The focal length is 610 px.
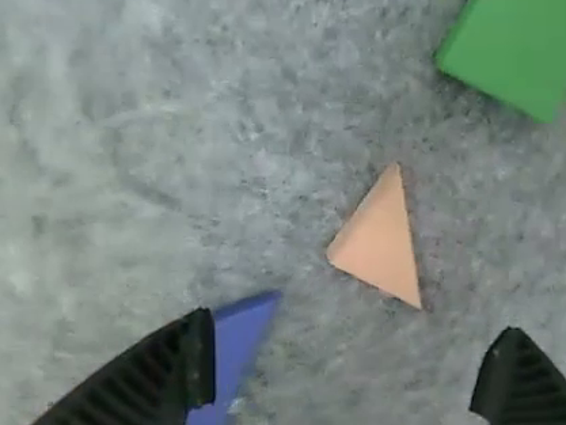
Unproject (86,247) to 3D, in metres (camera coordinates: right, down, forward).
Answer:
(-0.061, 0.011, 0.186)

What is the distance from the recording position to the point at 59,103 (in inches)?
6.80

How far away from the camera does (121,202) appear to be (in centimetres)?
18.3

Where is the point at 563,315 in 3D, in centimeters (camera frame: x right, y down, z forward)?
(9.4, 3.5, 20.9)

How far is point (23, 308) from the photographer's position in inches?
7.50

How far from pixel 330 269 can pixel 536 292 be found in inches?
2.75

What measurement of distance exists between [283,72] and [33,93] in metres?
0.071

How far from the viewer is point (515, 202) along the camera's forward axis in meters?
0.195

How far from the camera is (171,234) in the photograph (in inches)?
7.38

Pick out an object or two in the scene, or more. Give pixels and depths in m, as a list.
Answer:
- tan triangle [383, 242]: 0.187 m
- green square [527, 29]: 0.171 m

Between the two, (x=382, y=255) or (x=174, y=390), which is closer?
(x=174, y=390)

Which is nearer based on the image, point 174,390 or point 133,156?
point 174,390

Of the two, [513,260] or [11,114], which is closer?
[11,114]

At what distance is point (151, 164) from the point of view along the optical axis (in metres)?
0.180

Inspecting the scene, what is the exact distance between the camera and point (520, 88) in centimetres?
17.6

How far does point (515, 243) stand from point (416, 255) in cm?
3.2

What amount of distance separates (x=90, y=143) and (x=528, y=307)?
0.150m

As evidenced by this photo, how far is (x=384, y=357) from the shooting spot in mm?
208
